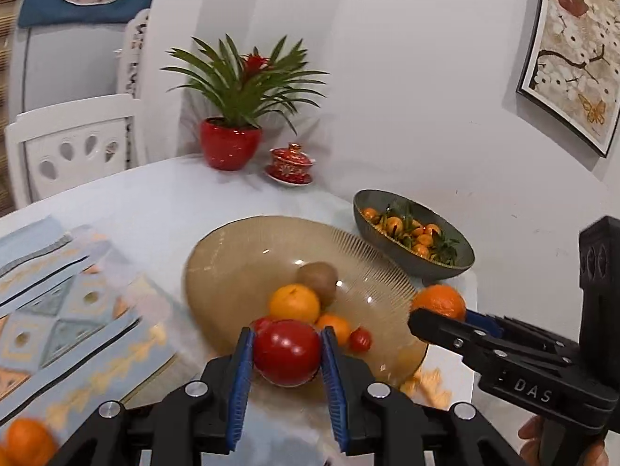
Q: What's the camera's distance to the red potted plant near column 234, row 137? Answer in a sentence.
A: The red potted plant near column 234, row 137 lies at roughly 0.603 m from the camera.
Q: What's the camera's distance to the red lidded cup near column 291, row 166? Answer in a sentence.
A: The red lidded cup near column 291, row 166 lies at roughly 0.630 m from the camera.
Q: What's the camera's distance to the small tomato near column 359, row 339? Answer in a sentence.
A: The small tomato near column 359, row 339 lies at roughly 0.308 m from the camera.
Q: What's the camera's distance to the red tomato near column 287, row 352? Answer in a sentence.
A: The red tomato near column 287, row 352 lies at roughly 0.109 m from the camera.
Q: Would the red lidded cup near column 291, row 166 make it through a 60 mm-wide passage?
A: Nope
